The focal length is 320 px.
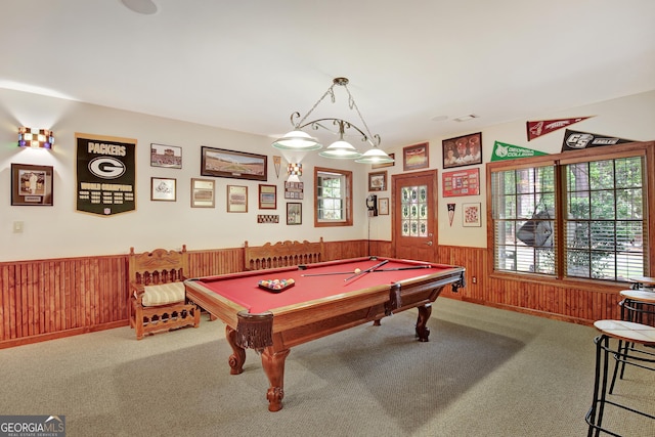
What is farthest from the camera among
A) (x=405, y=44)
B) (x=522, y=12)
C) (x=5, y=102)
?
(x=5, y=102)

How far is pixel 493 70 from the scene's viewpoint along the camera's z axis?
10.1ft

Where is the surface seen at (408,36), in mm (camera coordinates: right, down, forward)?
(637, -1427, 2512)

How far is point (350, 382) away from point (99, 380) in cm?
211

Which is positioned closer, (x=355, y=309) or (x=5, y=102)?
(x=355, y=309)

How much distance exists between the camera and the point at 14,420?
218 centimetres

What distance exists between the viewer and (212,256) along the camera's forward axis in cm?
473

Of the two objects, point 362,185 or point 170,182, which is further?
point 362,185

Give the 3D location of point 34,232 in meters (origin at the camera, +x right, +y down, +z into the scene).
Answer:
(-3.26, 0.16, 3.56)

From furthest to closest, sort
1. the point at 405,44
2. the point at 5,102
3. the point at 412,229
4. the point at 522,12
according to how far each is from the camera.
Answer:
the point at 412,229 > the point at 5,102 > the point at 405,44 > the point at 522,12

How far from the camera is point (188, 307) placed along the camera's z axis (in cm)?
391

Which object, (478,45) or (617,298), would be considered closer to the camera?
(478,45)

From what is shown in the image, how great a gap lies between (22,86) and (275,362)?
389 centimetres

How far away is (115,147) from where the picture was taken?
4016 mm

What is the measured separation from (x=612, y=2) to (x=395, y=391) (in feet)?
10.2

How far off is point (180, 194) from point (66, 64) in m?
1.94

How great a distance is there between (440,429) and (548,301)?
3.23 metres

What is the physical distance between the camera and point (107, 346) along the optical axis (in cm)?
341

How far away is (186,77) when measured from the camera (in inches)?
125

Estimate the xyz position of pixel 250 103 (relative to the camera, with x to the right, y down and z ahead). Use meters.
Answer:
(-0.94, -1.39, 3.90)

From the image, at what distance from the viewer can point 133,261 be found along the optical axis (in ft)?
13.0

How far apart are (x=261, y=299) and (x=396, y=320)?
2.42 m

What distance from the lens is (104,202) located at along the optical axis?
3.94 meters
